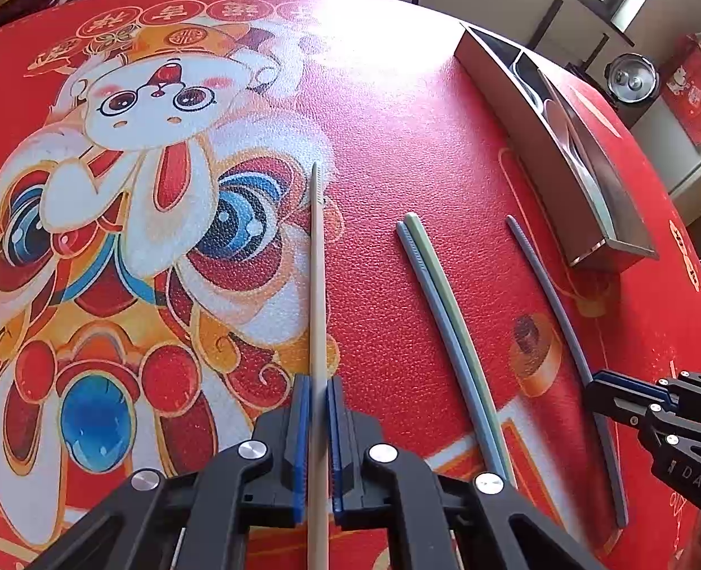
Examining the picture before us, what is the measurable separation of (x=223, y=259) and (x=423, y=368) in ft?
0.319

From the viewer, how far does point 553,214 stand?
0.706 ft

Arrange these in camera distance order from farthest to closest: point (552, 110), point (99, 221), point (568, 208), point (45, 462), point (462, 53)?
point (462, 53)
point (552, 110)
point (568, 208)
point (99, 221)
point (45, 462)

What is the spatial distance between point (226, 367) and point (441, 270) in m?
0.105

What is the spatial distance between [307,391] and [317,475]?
0.110 feet

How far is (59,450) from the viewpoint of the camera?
8.7cm

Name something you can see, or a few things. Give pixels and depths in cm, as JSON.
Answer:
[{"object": "big red tablecloth", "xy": [403, 158], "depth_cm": 19.9}, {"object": "cream chopstick", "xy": [318, 281], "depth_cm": 14.5}]

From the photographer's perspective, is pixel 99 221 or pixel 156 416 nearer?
pixel 156 416

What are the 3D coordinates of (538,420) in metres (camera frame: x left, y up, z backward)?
(-0.098, -0.067, -0.149)

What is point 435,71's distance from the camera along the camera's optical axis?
0.271 m

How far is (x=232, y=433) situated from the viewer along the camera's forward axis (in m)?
0.113

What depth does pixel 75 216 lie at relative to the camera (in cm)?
12.8

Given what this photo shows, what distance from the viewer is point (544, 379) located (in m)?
0.160

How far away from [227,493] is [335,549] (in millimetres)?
74

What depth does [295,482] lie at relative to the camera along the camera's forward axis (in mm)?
68

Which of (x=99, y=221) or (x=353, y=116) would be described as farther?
(x=353, y=116)

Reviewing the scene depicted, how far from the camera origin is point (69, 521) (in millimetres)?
75

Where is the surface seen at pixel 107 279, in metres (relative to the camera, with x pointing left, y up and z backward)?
(0.103, 0.003, -0.122)
